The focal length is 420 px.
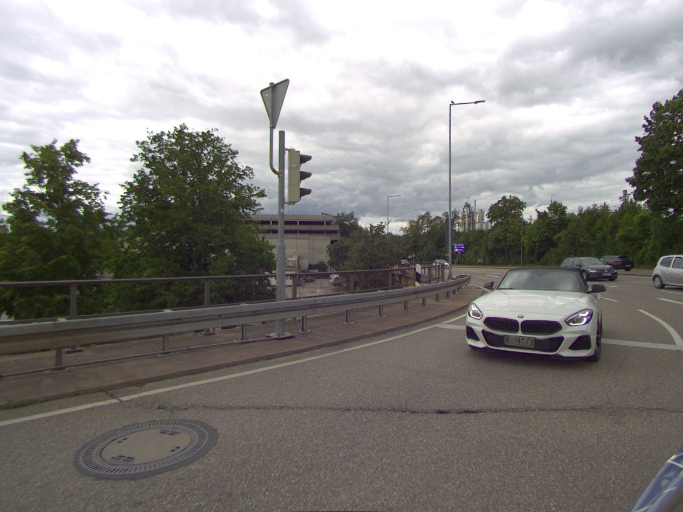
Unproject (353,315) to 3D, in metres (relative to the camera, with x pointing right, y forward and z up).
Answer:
(0.28, 9.91, -1.33)

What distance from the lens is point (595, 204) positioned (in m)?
55.4

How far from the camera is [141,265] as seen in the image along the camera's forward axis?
19.5m

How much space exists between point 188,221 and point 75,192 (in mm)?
8856

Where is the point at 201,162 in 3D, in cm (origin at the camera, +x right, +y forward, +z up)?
(-793, 2393, 511)

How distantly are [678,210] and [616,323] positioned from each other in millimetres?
42928

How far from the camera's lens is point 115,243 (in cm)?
2150

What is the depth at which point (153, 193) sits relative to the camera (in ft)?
74.4

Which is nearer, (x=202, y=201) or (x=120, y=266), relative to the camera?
(x=120, y=266)

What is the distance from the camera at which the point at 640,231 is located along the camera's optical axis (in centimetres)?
4574

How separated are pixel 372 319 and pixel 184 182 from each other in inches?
564

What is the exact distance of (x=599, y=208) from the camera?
54.4m

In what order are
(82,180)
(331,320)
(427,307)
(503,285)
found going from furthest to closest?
1. (82,180)
2. (427,307)
3. (331,320)
4. (503,285)

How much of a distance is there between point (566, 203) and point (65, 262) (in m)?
65.9

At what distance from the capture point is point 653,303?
41.5 feet

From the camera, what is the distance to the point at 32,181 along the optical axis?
22913mm

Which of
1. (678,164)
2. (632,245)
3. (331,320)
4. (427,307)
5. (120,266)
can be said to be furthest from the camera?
(632,245)

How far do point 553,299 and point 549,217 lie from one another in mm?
64897

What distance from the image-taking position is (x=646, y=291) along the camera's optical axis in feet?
53.6

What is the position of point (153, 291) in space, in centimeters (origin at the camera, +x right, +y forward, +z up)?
(-860, 1939, -157)

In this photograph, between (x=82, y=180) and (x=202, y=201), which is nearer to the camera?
(x=202, y=201)

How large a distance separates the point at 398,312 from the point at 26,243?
19231 millimetres

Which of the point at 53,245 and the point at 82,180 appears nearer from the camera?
the point at 53,245
